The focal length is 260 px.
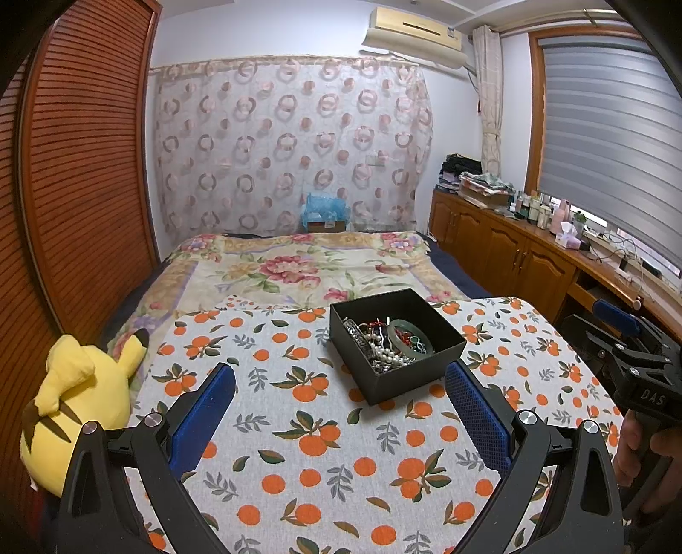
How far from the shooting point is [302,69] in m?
1.466

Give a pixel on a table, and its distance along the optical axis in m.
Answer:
(323, 489), 0.185 m

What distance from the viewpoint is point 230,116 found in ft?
5.069

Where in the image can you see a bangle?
[411, 337]

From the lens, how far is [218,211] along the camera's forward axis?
190.5cm

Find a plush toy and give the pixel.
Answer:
(82, 405)

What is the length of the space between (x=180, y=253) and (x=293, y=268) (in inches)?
24.35

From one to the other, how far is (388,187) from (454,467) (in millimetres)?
2151

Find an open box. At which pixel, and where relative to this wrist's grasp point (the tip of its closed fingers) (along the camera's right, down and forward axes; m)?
(408,386), offset (0.077, 0.074, 0.145)

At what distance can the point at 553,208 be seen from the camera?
1313 millimetres

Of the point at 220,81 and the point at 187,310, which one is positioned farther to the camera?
the point at 220,81

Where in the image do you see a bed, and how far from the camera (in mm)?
[299, 261], 1226 mm

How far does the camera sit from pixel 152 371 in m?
0.273

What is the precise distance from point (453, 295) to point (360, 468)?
36.79 inches

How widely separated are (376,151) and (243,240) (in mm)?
1303

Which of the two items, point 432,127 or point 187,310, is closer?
point 187,310

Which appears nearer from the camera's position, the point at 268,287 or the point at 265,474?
the point at 265,474

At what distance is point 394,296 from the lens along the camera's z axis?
368 millimetres

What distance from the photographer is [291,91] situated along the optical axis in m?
1.551

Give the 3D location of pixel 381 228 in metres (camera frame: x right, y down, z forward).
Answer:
(0.351, -0.535, 2.213)

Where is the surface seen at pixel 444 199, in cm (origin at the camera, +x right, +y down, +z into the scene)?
(89.1, -78.1, 203.9)

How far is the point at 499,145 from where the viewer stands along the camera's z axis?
164.6cm

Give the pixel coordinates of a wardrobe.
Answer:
(84, 171)
